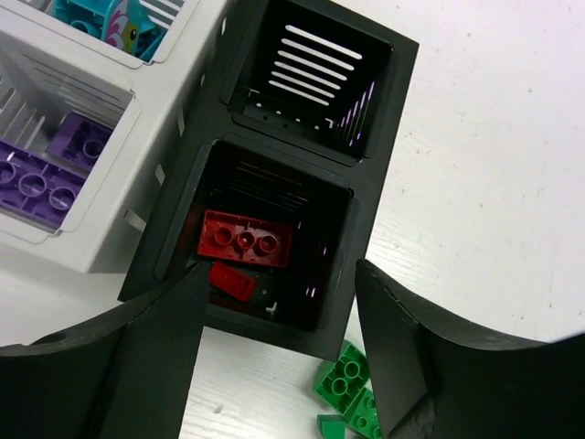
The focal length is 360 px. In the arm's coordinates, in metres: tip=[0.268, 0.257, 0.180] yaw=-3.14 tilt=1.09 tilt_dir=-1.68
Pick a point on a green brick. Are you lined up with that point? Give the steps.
Green brick: pixel (340, 381)
Where the gripper would land, going straight down: (250, 282)
Error right in the image: about 0.074 m
Error up in the image: about -0.077 m
Image right, in the arm's axes = (cos(yaw), sin(yaw)) = (cos(-3.14), sin(-3.14)) = (-1.000, -0.002)
Image up, in the arm's axes = (-sin(yaw), cos(yaw)) = (0.002, -1.000)
Move = error right * image right + error up * image up = 0.074 * (-1.000, -0.002) + (-0.077) * (0.002, -1.000) = (-0.074, 0.077) m
New position = tip + move = (0.268, 0.257) + (-0.074, 0.077) = (0.194, 0.334) m
Distance to move = sqrt((-0.074)^2 + 0.077^2) = 0.107 m
Lined up (within 0.02 m)? 0.107 >= 0.02, so no
